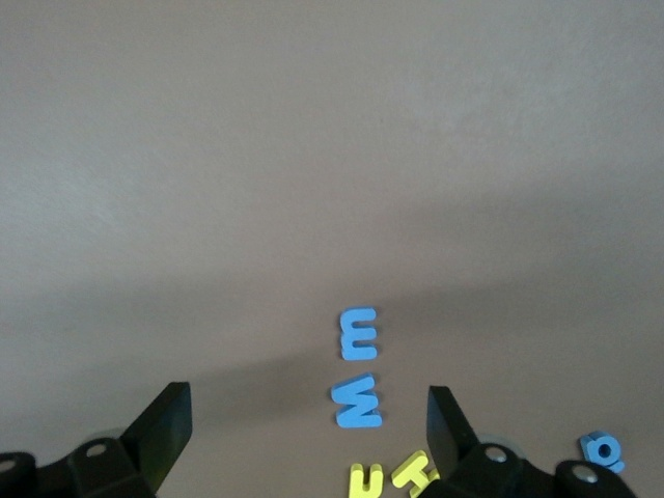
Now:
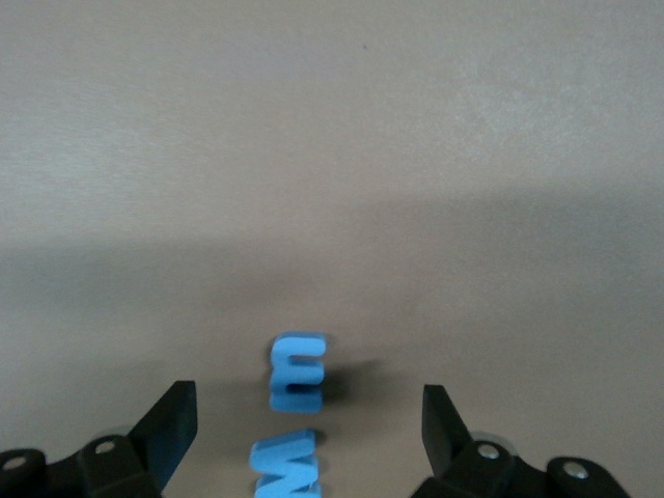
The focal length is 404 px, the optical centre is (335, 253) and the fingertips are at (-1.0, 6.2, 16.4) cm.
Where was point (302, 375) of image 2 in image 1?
[361, 334]
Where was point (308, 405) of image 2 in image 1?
[368, 353]
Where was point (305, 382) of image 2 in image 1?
[364, 339]
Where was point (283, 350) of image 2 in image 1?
[348, 318]
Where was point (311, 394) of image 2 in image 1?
[370, 346]
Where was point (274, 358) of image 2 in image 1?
[342, 325]
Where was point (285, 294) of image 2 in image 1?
[345, 281]
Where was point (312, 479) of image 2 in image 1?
[374, 406]
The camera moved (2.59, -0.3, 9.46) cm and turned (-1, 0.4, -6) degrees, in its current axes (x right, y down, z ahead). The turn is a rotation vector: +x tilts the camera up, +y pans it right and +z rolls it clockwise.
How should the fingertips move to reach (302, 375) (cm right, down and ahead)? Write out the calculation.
In image 1: (361, 334)
Lens distortion: small
Without the rotation = (361, 334) rotated by (1, -0.4, 6) degrees = (350, 329)
Disparity in x = 350 − 302 = 48 px
Pixels from centre = 350 − 335 = 15 px
Depth = (focal length × move right − pixels from centre × move ahead) / disparity = (404 × 2.59 − 15 × 9.46) / 48 = (1046.36 − 141.9) / 48 = 904.46 / 48 = 18.8 cm
Right of the camera = (x − centre x) × depth / focal length = (302 − 335) × 18.8 / 404 = -1.5 cm
Down from the camera = (y − centre y) × depth / focal length = (375 − 253) × 18.8 / 404 = 5.7 cm
Offset = (right, down, depth) − fingertips = (-1.5, 5.7, 18.8) − (-1.0, 6.2, 16.4) = (-0.5, -0.5, 2.4) cm
Between the fingers? no
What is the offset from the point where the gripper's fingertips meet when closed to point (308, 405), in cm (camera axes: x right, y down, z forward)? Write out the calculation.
In image 1: (368, 353)
Lens distortion: small
Without the rotation = (368, 353) rotated by (1, -0.4, 6) degrees = (355, 348)
Disparity in y = 348 − 405 = -57 px
Pixels from centre = 348 − 253 = 95 px
Depth = (focal length × move down − pixels from centre × move ahead) / disparity = (404 × (-0.3) − 95 × 9.46) / (-57) = (-121.2 − 898.7) / (-57) = -1019.9 / (-57) = 17.9 cm
Right of the camera = (x − centre x) × depth / focal length = (308 − 335) × 17.9 / 404 = -1.2 cm
Down from the camera = (y − centre y) × depth / focal length = (405 − 253) × 17.9 / 404 = 6.7 cm
Offset = (right, down, depth) − fingertips = (-1.2, 6.7, 17.9) − (-1.0, 6.2, 16.4) = (-0.2, 0.5, 1.5) cm
Between the fingers? maybe
